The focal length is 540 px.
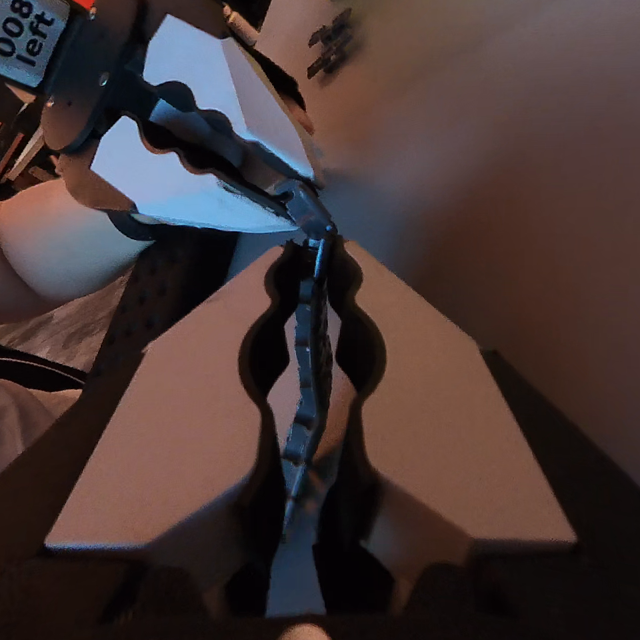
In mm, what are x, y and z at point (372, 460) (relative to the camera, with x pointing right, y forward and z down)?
(7, 75, 19)

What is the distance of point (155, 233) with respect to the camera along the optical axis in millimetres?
342

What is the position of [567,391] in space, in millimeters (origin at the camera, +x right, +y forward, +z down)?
(61, 135, 17)

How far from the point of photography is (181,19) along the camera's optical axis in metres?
0.182

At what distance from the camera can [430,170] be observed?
0.698ft

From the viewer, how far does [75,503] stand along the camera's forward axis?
70 mm

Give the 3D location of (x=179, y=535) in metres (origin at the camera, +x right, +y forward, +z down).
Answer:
(-0.017, 0.067, 0.026)

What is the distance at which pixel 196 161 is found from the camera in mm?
168

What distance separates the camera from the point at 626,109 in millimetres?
158

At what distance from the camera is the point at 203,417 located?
82 millimetres

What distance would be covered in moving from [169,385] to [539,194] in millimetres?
133

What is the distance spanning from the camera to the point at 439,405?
84mm

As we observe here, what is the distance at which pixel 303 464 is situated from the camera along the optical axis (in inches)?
6.29
